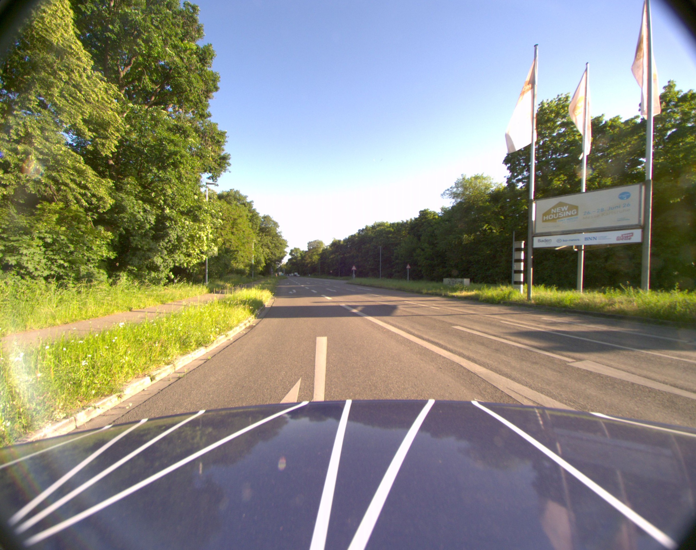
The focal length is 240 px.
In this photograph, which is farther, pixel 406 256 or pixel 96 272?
pixel 406 256

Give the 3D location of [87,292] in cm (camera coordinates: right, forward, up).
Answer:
(-964, 902, -55)

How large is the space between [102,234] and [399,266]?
177 ft

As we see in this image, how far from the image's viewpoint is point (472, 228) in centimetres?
3472

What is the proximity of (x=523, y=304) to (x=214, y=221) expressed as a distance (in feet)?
71.9

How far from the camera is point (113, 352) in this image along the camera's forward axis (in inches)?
163

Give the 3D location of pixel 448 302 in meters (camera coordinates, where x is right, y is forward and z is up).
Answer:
(5.44, 13.40, -1.34)

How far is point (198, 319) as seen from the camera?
697 centimetres

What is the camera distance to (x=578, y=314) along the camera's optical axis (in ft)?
27.9

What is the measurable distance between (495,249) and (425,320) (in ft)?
95.0

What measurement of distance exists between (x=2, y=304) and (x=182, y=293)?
363 inches

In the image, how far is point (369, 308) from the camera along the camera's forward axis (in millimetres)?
11438

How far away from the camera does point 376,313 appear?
10279 mm

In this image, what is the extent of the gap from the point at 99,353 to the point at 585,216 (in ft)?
48.8

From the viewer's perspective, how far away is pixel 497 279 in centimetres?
3041

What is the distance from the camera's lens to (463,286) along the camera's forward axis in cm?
1731

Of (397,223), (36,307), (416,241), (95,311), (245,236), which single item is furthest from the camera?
(397,223)

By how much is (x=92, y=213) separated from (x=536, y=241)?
2017cm

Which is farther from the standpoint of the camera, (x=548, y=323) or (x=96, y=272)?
(x=96, y=272)

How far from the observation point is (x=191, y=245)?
16.4 meters

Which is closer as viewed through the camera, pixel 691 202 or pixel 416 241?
pixel 691 202

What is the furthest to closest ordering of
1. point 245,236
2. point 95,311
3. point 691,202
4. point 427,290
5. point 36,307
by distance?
point 245,236 → point 691,202 → point 427,290 → point 95,311 → point 36,307

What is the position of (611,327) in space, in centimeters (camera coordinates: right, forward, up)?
(750, 698, -142)
